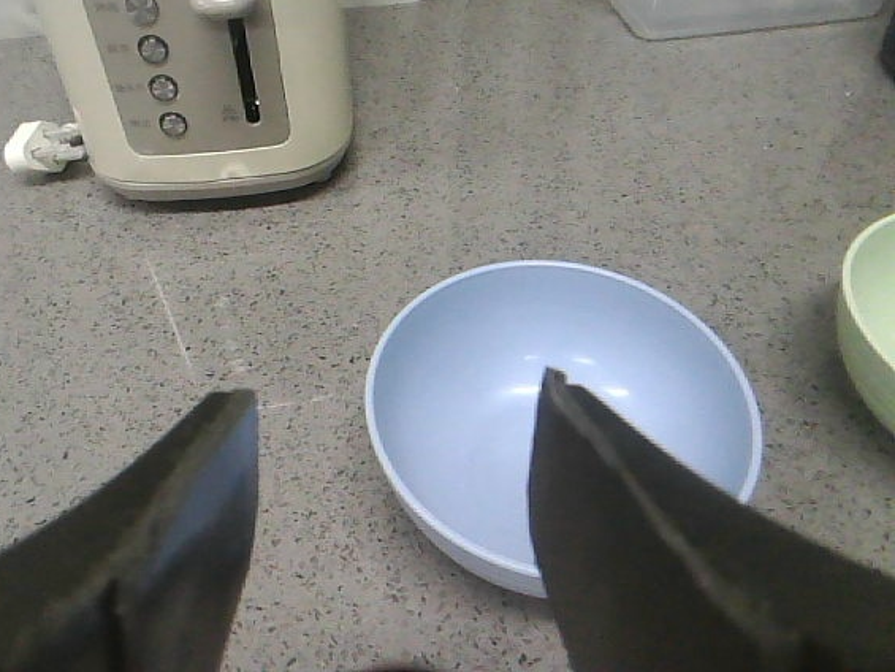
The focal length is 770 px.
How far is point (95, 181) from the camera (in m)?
0.470
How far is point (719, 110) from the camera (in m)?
0.497
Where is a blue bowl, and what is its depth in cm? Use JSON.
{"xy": [460, 358], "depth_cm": 32.5}
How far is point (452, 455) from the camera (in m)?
0.309
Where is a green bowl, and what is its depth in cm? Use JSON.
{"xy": [872, 371], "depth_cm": 28.3}
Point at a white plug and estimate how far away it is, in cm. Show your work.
Position in the image: (41, 148)
Opposite edges: (45, 121), (45, 171)
Span in pixels = 171 − 121 = 50 px
Actual span ≈ 3.0 cm
Depth = focal length × actual span ÷ span in pixels = 770 × 3.0 ÷ 50 = 46.2 cm
